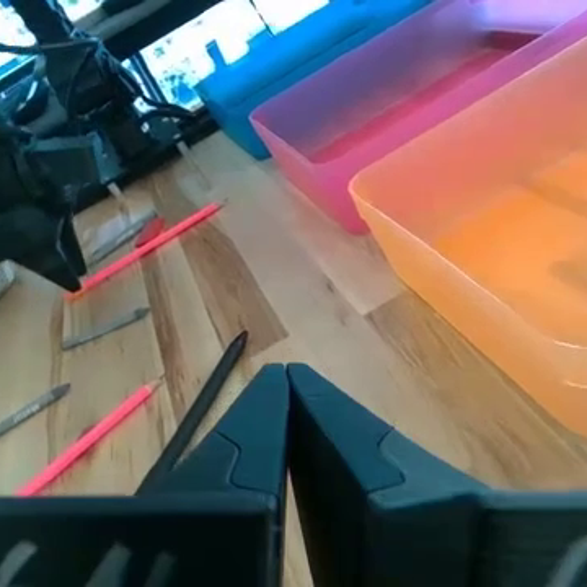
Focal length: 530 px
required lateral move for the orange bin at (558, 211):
right
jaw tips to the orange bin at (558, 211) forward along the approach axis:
21.8 cm
